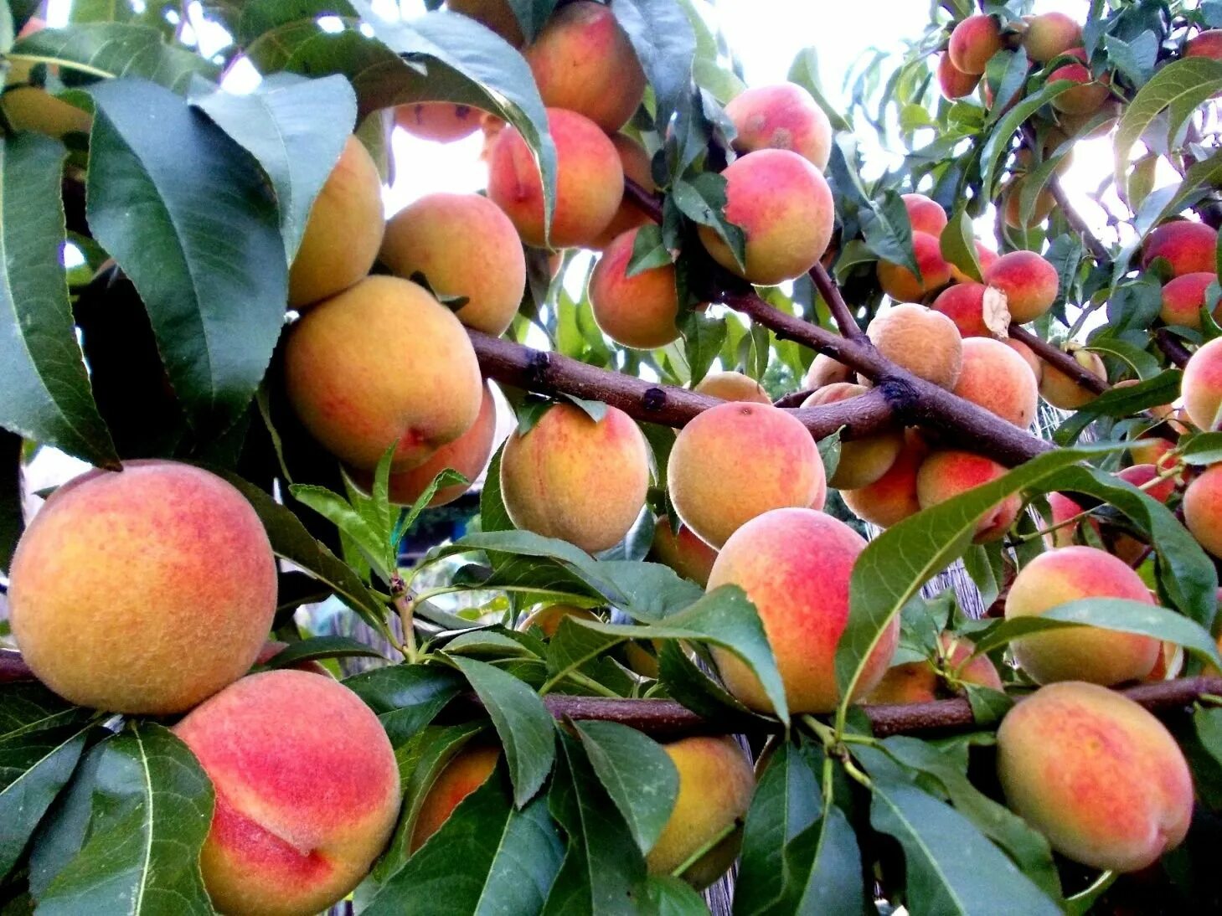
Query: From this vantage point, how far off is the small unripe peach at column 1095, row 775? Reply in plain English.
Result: About 15.2 in.
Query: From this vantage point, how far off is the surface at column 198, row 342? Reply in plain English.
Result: About 13.5 in.
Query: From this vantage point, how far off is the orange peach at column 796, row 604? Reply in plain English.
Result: About 15.2 in.
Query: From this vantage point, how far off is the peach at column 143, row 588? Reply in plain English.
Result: About 13.3 in.
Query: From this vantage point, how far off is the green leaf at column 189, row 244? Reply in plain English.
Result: About 13.7 in.
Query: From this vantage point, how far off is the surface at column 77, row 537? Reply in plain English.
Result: About 13.3 in.
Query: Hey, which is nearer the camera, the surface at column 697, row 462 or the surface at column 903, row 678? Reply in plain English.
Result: the surface at column 903, row 678
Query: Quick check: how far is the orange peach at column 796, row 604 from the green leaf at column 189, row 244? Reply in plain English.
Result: ~8.1 in
